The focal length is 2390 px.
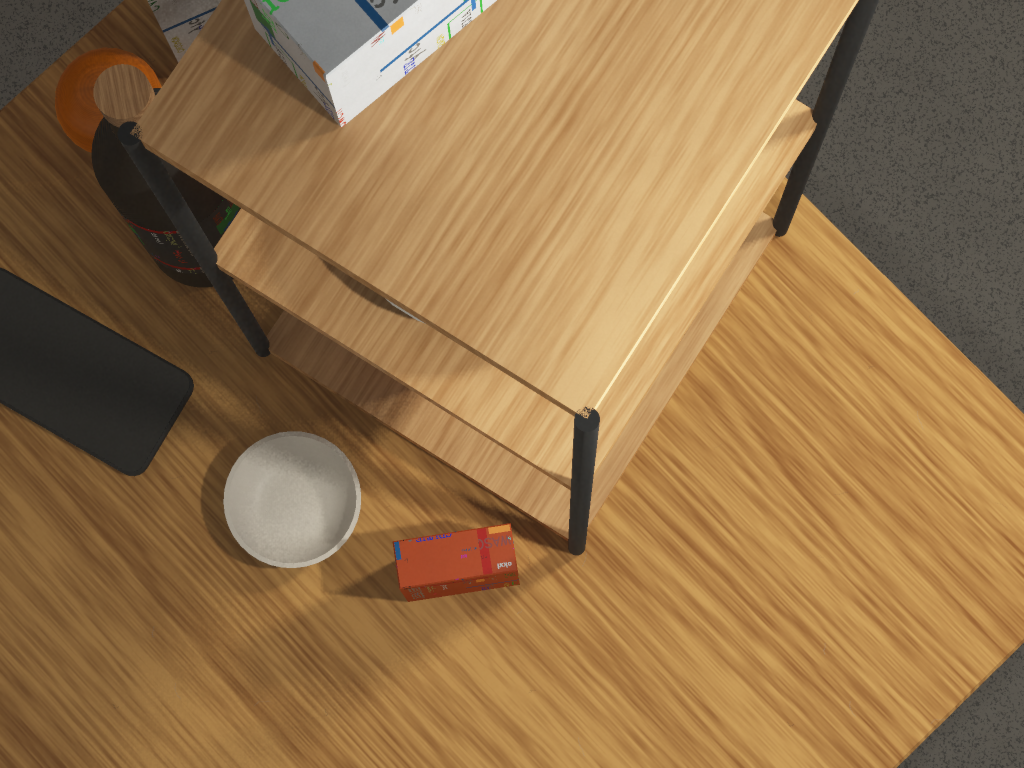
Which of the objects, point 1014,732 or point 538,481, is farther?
point 1014,732

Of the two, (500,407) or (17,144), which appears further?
(17,144)

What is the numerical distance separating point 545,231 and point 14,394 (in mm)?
591

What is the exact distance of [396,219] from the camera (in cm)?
104.3

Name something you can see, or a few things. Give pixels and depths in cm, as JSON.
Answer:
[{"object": "box", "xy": [456, 562], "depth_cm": 142.1}]

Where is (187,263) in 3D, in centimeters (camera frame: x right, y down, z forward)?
(-20.0, -7.4, 147.5)

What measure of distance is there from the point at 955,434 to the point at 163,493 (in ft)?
1.654

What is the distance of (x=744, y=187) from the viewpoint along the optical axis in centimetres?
128.9

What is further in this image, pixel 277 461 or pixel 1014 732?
pixel 1014 732

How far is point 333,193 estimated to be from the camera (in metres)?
1.046

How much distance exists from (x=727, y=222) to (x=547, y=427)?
0.148 meters

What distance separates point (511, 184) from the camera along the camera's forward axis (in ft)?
3.428

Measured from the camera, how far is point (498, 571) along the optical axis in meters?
1.419

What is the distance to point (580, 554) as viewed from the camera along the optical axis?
1507 mm

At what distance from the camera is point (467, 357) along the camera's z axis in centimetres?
127.5

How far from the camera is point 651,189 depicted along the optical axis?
3.423 feet

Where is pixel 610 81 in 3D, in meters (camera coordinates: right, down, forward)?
(0.043, -0.133, 1.052)

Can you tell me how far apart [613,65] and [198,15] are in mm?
495
